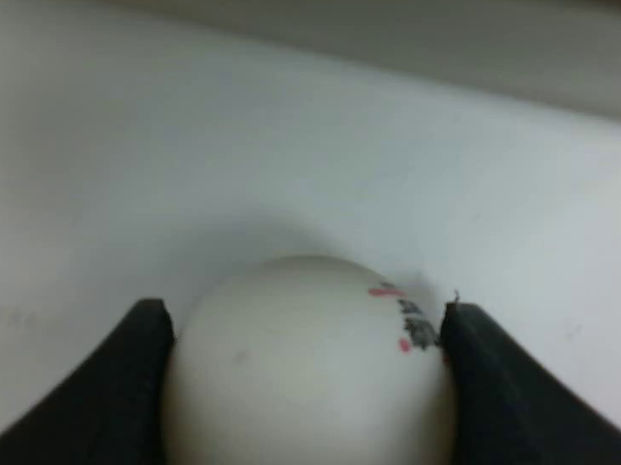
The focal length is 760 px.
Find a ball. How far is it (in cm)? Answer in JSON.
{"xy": [310, 377], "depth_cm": 9.0}
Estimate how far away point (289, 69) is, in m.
0.142
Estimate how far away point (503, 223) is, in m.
0.131
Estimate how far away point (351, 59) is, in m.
0.141
